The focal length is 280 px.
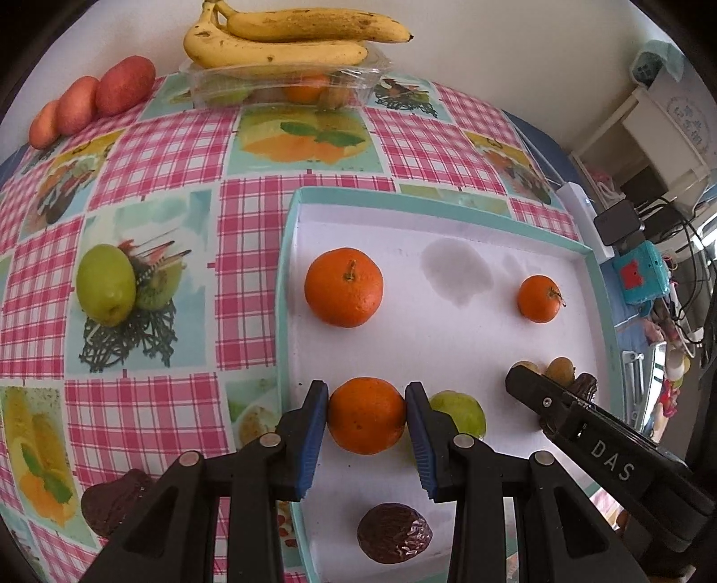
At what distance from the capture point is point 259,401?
0.426ft

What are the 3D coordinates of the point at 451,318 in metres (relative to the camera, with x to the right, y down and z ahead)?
(0.056, 0.002, 0.169)

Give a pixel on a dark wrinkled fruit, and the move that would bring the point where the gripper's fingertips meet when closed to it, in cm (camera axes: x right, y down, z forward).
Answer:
(395, 532), offset (1.5, 6.7, -3.1)

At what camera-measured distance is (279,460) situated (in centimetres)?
7.2

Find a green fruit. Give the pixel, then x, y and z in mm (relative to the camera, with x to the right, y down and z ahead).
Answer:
(461, 410), at (46, 44, 118)

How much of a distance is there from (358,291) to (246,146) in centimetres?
15.1

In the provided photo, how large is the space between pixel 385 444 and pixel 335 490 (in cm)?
4.4

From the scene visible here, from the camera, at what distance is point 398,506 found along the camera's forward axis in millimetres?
111

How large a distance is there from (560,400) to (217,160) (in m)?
0.271

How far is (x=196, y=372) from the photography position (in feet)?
0.407

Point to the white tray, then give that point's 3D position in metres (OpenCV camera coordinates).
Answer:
(448, 340), at (0.053, 0.015, 0.164)

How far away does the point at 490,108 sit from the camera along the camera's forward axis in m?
0.305

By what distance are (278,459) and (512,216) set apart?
0.258 metres

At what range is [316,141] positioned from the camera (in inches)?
7.24

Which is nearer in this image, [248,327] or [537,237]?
[248,327]

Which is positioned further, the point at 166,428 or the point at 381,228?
the point at 381,228

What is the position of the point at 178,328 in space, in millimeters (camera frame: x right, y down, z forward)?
(-102, 7, 128)

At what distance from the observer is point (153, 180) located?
140mm

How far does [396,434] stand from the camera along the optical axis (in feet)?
0.373

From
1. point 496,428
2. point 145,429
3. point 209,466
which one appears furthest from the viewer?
point 496,428
